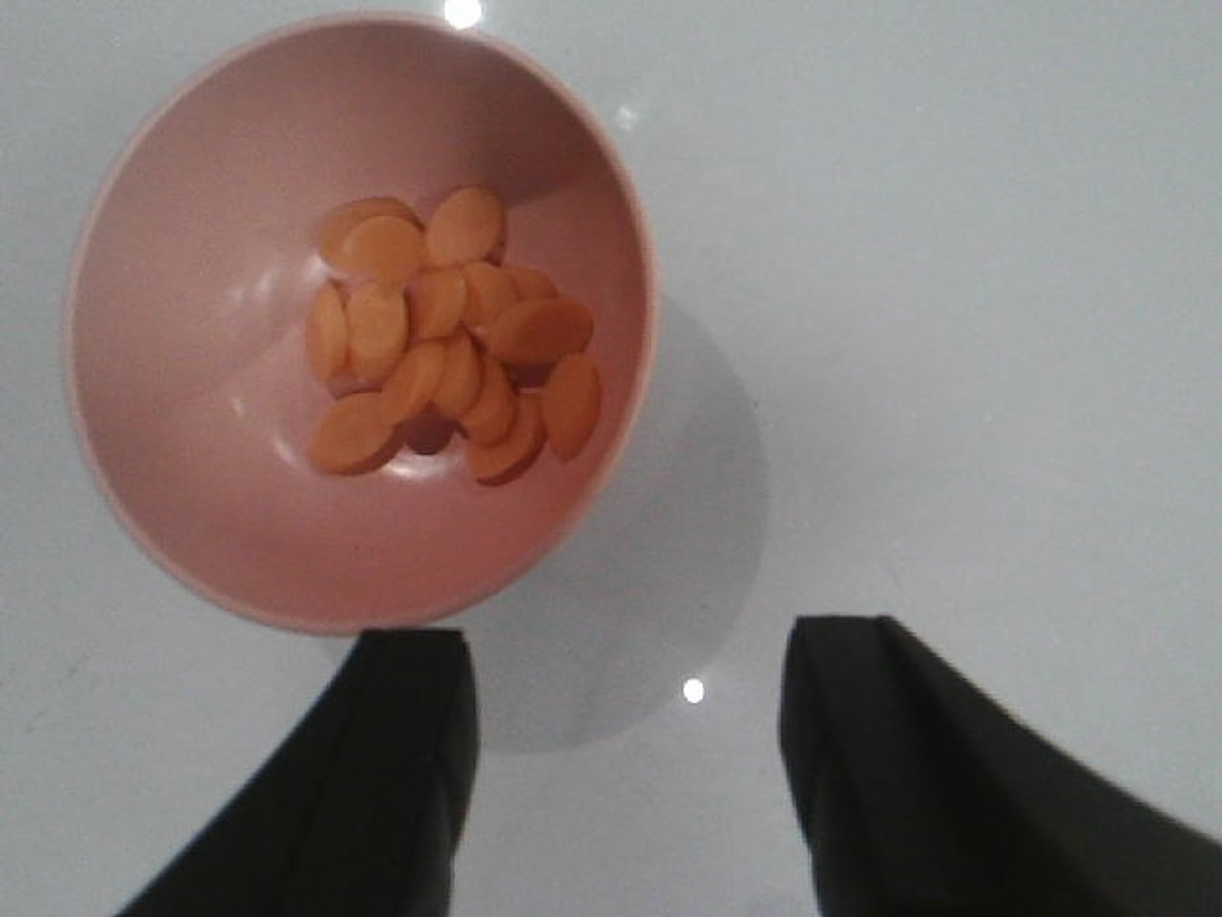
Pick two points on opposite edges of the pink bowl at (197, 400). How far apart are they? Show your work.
Actual size ≈ 13.6 cm
Opposite edges: (65, 323), (653, 323)
Size in the image = 653 − 65 = 588 px
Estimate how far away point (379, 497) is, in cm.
25.2
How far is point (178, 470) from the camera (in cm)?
23.0
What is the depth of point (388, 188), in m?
0.257
